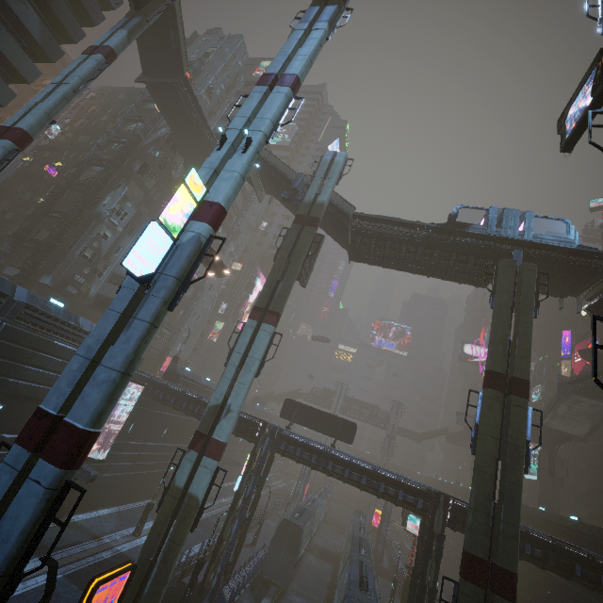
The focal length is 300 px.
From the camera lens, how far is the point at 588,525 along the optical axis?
26.0 meters

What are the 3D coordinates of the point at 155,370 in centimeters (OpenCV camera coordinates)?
(-2194, 1044, 4544)

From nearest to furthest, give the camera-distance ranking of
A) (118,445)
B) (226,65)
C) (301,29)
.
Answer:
1. (301,29)
2. (118,445)
3. (226,65)

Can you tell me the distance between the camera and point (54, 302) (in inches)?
836

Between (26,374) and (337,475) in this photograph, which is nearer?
(26,374)

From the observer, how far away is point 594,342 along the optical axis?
7957 mm

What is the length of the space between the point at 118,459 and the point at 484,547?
95.3 feet

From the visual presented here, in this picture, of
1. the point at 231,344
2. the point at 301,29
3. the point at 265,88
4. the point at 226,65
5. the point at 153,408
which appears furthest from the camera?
the point at 231,344

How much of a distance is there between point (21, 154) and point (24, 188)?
861 centimetres

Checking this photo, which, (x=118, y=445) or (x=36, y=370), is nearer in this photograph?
(x=36, y=370)

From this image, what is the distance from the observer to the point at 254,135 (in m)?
13.9

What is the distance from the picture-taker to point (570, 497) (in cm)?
4409

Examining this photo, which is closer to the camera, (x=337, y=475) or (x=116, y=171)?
(x=337, y=475)

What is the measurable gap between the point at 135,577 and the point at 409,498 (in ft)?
57.3

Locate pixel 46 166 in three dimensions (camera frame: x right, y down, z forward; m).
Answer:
(-32.25, -17.11, 38.16)

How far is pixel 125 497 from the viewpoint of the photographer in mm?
30266

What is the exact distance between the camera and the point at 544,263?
72.7 feet

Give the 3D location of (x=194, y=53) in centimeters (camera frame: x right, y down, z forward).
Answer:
(-1612, -3741, 4544)

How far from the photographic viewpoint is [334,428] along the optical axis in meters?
29.6

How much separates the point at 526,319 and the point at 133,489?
38156 millimetres

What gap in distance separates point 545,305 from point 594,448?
3308 centimetres

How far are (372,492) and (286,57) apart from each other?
28.8 metres

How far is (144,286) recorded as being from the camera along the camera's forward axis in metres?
10.5
